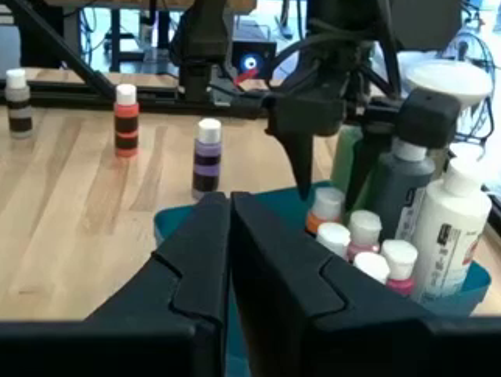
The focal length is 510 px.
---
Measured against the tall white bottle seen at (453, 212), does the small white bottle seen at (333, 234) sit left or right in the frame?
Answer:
Left
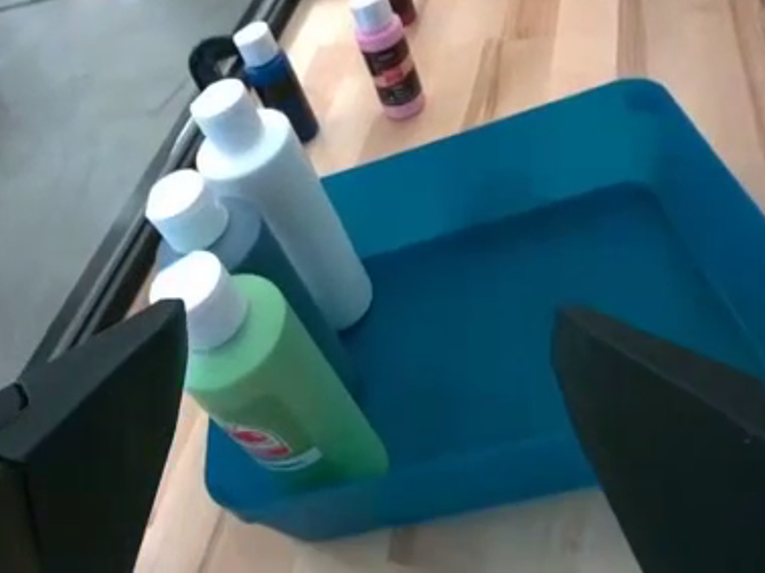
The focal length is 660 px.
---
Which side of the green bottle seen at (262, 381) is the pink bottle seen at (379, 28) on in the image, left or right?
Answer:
Right
